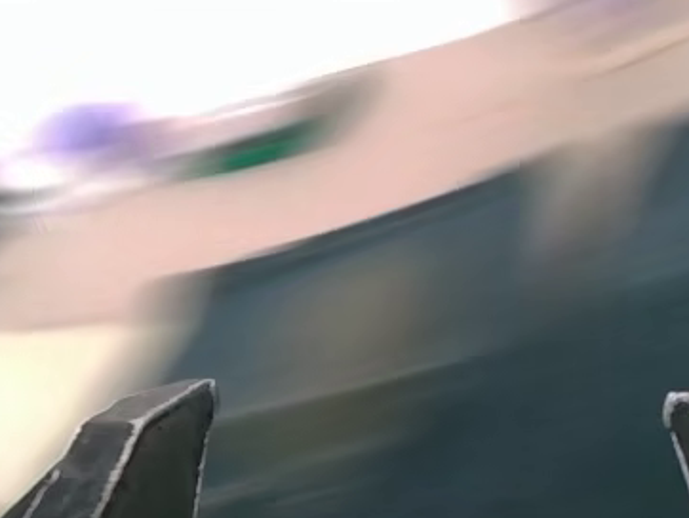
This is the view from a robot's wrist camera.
[request] Between the spot at pixel x=96, y=515 and the spot at pixel x=282, y=275, which is further from where the shot was taken?
[reply] Looks like the spot at pixel x=282, y=275.
[request] Between the spot at pixel x=610, y=277 and the spot at pixel x=183, y=355, which is further from where the shot was taken?
[reply] Looks like the spot at pixel x=183, y=355.
[request] Between the spot at pixel x=187, y=330 and the spot at pixel x=181, y=507, which is further from where the shot was taken?
[reply] Looks like the spot at pixel x=187, y=330.
